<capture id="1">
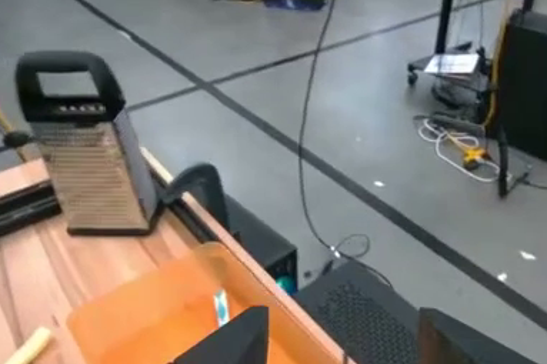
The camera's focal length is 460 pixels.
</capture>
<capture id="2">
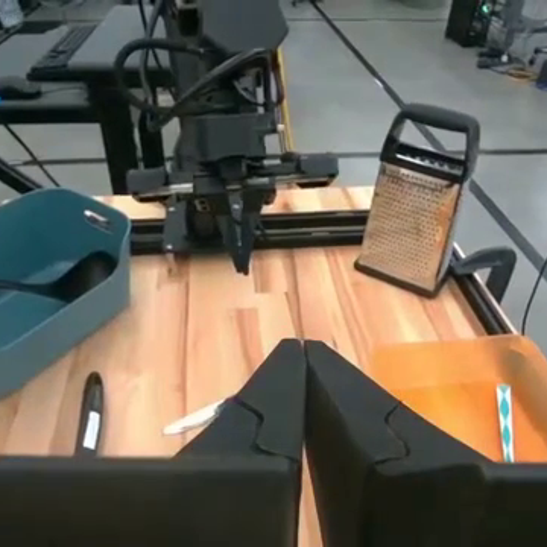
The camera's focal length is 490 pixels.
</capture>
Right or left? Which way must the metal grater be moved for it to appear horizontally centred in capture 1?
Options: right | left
right
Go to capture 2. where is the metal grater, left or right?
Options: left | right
right
